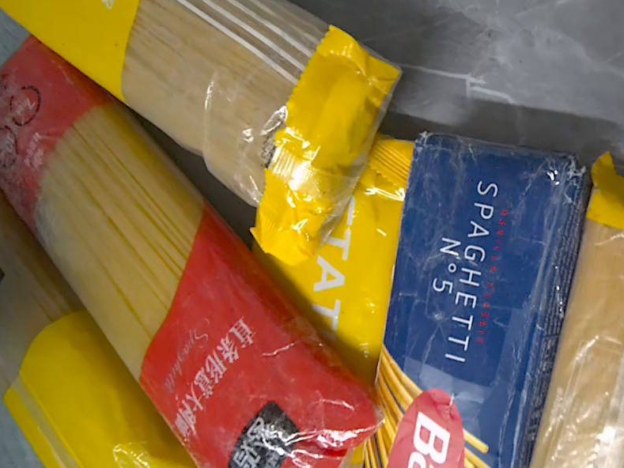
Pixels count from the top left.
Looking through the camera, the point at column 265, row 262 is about 28 cm away.
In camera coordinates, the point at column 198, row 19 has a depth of 26 cm.
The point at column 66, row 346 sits 35 cm from the camera.
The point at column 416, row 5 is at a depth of 25 cm.
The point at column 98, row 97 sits 34 cm from the camera.
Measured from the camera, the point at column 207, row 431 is 27 cm away.
